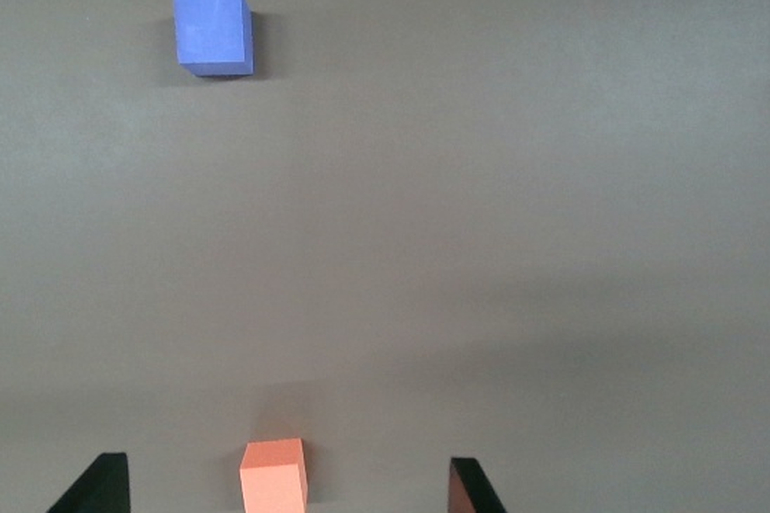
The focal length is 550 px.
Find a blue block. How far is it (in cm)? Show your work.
Location: (215, 45)
Opposite edges: (176, 34), (251, 32)
Apparent size = sqrt((251 - 176)^2 + (34 - 32)^2) = 75 px
Physical size ≈ 6.5 cm
Distance from the camera = focal length * physical size / apparent size = 550 * 6.5 / 75 = 47.7 cm
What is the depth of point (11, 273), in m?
0.57
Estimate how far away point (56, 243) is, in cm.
56.5
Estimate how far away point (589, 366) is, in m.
0.59
